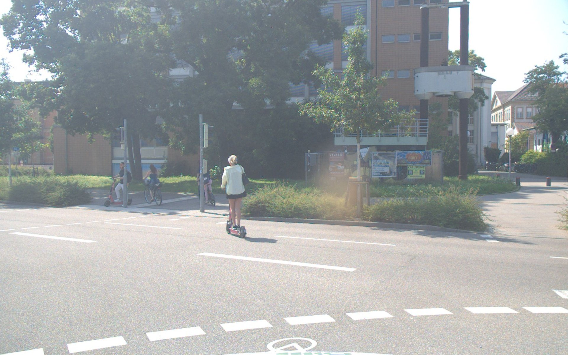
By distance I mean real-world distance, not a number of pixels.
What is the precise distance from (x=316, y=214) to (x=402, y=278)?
26.2ft

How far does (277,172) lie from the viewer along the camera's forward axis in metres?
38.5

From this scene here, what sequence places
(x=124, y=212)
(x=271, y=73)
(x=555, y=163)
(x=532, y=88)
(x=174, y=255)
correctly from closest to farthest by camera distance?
(x=174, y=255) → (x=124, y=212) → (x=271, y=73) → (x=555, y=163) → (x=532, y=88)

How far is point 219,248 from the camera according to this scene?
9774 mm

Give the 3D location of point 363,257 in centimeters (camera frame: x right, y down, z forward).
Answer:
(137, 145, 877)

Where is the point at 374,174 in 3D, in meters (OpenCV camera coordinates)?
(4.29, -0.01, 23.87)

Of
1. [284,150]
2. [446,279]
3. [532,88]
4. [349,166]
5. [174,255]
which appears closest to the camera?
[446,279]

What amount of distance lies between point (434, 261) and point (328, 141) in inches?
997

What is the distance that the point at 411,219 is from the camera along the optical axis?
14.4 metres

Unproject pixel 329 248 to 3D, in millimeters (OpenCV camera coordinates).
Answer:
(843, 1455, 9935)

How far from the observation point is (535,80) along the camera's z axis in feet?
158

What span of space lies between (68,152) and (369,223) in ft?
131

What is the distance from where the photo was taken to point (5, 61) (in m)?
24.0

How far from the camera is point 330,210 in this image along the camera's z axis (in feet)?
48.5

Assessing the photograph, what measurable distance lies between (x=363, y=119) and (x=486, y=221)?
4.74 m

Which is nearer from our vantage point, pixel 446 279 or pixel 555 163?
pixel 446 279

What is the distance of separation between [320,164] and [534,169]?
30032mm

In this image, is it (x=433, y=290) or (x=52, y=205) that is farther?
(x=52, y=205)

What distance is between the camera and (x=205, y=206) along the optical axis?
1975cm

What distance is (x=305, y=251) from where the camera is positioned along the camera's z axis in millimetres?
9592

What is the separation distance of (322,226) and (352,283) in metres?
7.39

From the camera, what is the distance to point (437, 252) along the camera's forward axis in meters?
9.52
